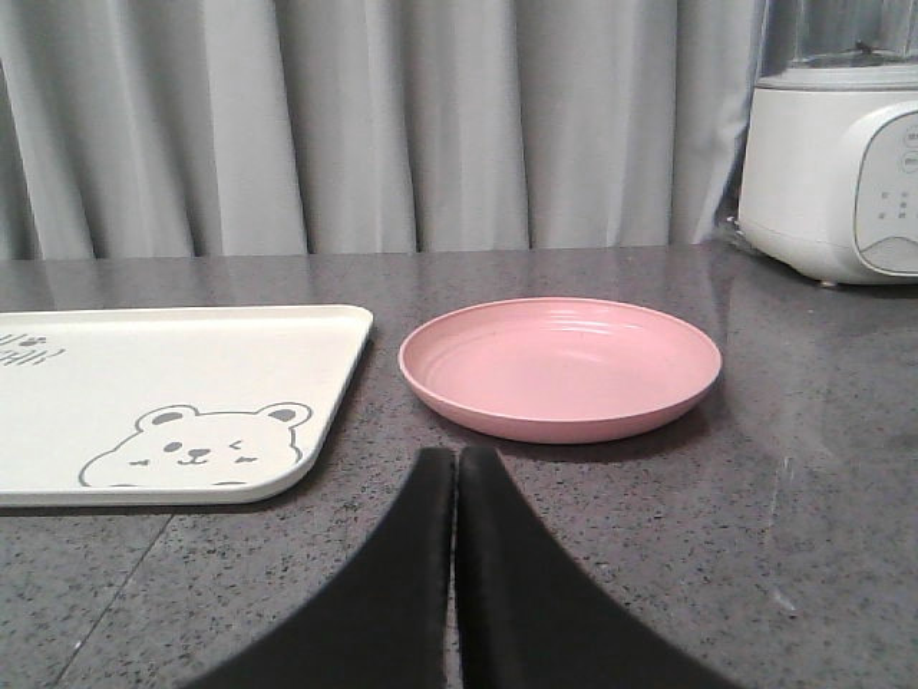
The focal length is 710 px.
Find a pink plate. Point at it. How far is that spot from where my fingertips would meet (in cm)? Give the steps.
Where the fingertips would meet: pixel (459, 499), depth ~ 12.0 cm
Pink plate: pixel (547, 369), depth ~ 47.4 cm
Forward = object depth - fingertip depth = 47.4 - 12.0 = 35.4 cm
Right of the fingertips ~ 5.9 cm
Down from the fingertips ~ 0.1 cm
Distance = sqrt(forward**2 + right**2 + down**2) = sqrt(35.4**2 + 5.9**2 + 0.1**2) = 35.9 cm
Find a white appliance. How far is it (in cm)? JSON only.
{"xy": [829, 171], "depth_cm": 57.8}
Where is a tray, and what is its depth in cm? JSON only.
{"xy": [132, 405], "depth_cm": 45.4}
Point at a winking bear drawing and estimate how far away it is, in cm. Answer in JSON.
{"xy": [180, 448], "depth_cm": 39.8}
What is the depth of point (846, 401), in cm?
43.1
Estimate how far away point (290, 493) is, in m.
0.360
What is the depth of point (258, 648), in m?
0.064
